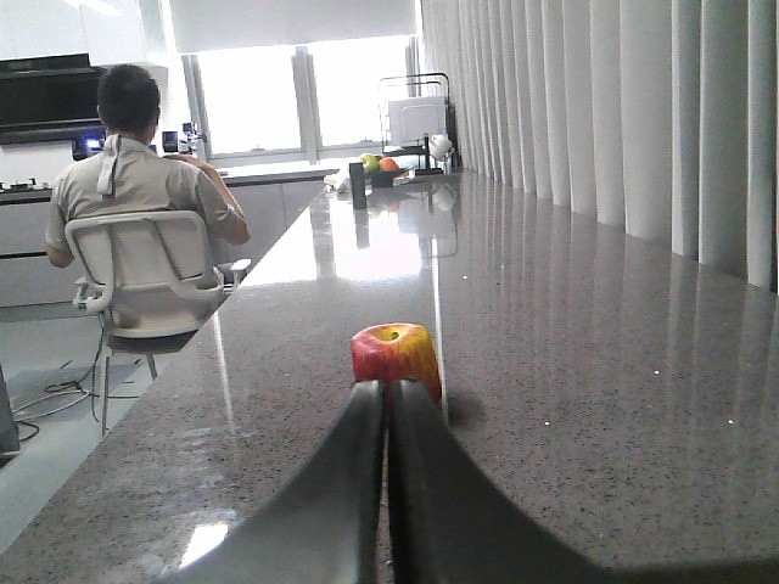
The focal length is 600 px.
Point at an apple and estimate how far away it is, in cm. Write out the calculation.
Location: (393, 352)
Opposite edges: (354, 369), (435, 360)
Size in the image = √((435 − 354)² + (369 − 360)²) = 81 px
Physical size ≈ 5.9 cm
Depth = focal length × physical size ÷ size in the image = 600 × 5.9 ÷ 81 = 43.7 cm
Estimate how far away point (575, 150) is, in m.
1.324
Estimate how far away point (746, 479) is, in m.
0.352
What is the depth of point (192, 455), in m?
0.431
